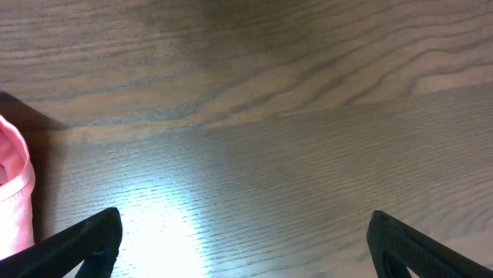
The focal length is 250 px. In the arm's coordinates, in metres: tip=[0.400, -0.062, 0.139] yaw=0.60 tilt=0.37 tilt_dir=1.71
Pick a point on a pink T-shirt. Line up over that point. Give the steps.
Pink T-shirt: at (16, 167)
Going straight down, the gripper lands at: (218, 159)
Offset right in the image: about -0.165 m
Offset up in the image: about -0.001 m
Image right, in the arm's axes = (cos(yaw), sin(yaw)) = (cos(0.60), sin(0.60)) = (0.825, 0.565)
Image up, in the arm's axes = (-sin(yaw), cos(yaw)) = (-0.565, 0.825)
Move = offset right * image right + offset up * image up = -0.165 * (0.825, 0.565) + (-0.001) * (-0.565, 0.825) = (-0.136, -0.094) m
Target = tip + move = (0.400, -0.062) + (-0.136, -0.094) = (0.264, -0.156) m
Length of the move = sqrt((-0.136)^2 + (-0.094)^2) = 0.165 m
Lined up before the move (within 0.02 m)? 0.165 >= 0.02, so no
